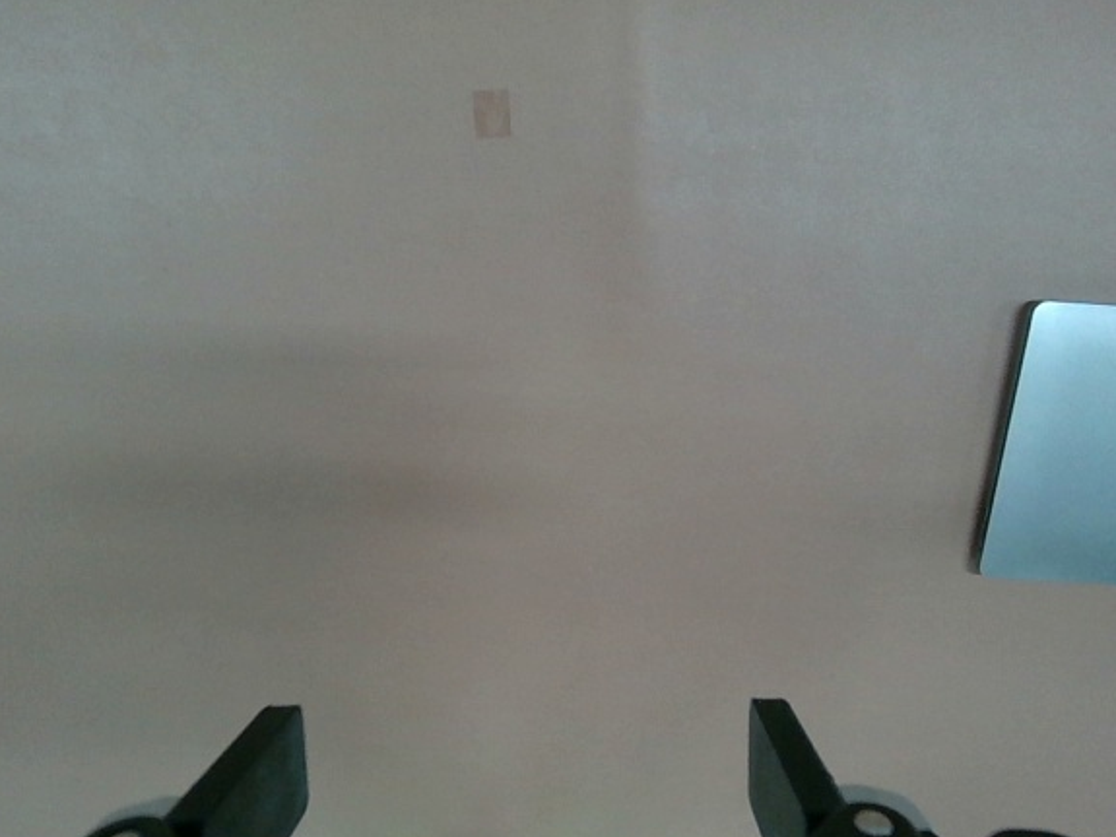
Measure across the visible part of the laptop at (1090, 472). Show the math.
Physical size ≈ 21.0 cm
Opposite edges: (1084, 580), (1100, 305)
Size in pixels = sqrt((1100 - 1084)^2 + (580 - 305)^2) = 275 px
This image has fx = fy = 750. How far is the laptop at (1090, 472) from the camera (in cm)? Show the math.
Depth = focal length * physical size / size in pixels = 750 * 21.0 / 275 = 57.3 cm
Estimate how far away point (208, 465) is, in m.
0.552
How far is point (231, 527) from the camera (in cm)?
56.5
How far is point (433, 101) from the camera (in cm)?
49.2
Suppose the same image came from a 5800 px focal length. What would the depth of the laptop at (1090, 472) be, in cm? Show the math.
Depth = focal length * physical size / size in pixels = 5800 * 21.0 / 275 = 442.9 cm
